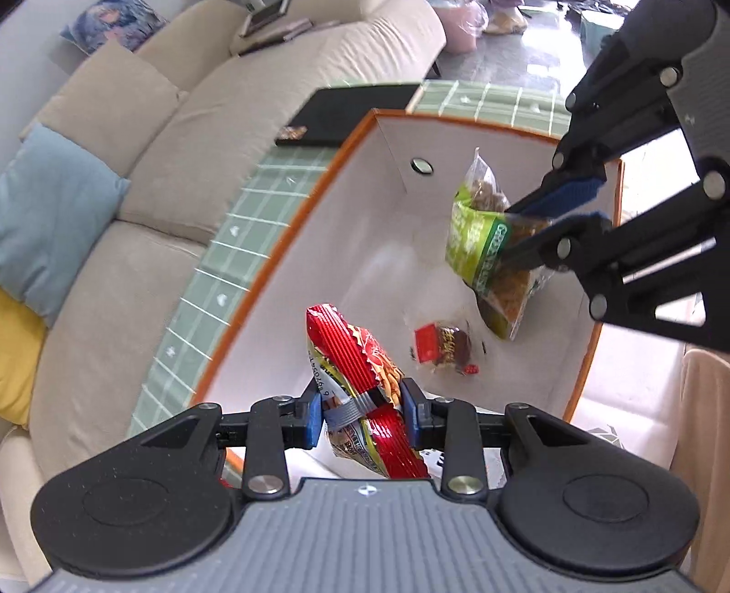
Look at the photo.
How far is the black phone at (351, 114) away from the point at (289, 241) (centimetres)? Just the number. 30.5
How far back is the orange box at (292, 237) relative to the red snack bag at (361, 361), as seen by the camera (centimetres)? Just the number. 11.9
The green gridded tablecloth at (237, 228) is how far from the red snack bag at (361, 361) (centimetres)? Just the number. 38.4
